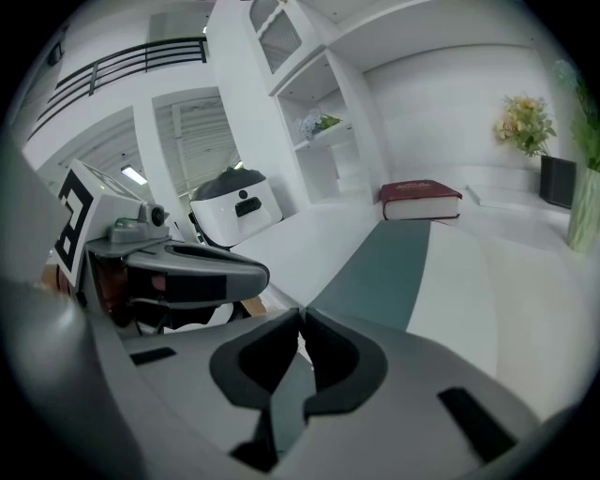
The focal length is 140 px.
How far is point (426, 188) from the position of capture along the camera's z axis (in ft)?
0.842

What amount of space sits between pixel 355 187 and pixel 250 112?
1.101 m

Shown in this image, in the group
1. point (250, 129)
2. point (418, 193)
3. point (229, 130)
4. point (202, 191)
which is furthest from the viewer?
point (229, 130)

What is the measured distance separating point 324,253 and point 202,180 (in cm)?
564.3

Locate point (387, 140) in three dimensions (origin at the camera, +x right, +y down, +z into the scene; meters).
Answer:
(0.338, -0.397, 0.443)

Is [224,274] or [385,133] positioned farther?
[385,133]

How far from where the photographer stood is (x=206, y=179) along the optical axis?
4.194m

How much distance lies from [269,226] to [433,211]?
84.7cm

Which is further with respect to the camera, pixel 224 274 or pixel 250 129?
pixel 250 129

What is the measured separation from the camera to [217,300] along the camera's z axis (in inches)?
3.55

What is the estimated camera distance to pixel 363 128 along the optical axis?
328 mm

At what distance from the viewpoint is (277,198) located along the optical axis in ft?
4.093

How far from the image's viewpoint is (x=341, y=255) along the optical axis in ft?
0.728

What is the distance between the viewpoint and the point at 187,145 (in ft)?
7.341

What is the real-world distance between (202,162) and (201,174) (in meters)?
0.682

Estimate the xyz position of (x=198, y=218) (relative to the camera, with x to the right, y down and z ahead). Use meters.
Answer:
(-0.650, -0.132, 0.763)

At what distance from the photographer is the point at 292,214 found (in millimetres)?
1176
